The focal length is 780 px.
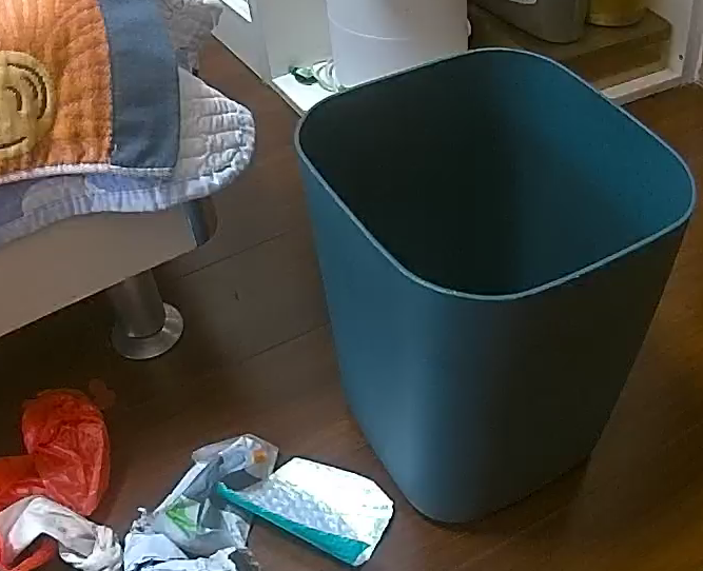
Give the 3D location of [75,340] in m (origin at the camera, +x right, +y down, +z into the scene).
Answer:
(-0.283, 0.054, 0.769)

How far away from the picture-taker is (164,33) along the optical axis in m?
0.51

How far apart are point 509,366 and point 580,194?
0.20 meters

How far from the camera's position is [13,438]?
0.68 m

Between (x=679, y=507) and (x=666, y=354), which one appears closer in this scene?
(x=679, y=507)

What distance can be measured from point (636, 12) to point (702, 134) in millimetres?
188

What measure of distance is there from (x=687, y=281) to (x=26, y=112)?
2.153 ft

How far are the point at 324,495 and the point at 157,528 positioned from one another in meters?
0.14

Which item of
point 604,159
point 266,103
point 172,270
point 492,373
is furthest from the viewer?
point 266,103

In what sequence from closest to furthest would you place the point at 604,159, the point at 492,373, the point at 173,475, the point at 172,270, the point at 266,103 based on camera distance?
the point at 492,373
the point at 604,159
the point at 173,475
the point at 172,270
the point at 266,103

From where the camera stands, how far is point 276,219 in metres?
0.88

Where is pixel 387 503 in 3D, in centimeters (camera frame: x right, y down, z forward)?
(3.2, 17.5, 62.2)

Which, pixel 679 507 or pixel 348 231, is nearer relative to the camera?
pixel 348 231

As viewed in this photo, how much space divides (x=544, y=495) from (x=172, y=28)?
0.47 m

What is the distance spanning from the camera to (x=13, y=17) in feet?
1.51

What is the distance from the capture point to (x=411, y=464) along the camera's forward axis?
57.6cm

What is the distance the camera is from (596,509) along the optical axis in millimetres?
614

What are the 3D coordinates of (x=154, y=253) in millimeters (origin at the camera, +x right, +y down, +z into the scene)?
(-154, -27, 604)

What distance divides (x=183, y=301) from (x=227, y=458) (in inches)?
9.13

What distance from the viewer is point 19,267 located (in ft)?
1.78

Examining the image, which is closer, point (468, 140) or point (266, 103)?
point (468, 140)

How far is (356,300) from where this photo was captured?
52.2cm

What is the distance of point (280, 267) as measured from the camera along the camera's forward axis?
830 mm
